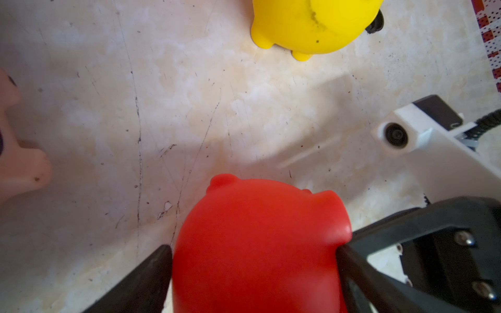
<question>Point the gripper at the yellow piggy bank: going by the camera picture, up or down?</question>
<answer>up</answer>
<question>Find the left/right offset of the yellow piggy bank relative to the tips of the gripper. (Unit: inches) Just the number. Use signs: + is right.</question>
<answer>+1.9</answer>
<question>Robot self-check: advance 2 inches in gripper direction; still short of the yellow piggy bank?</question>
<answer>Yes</answer>
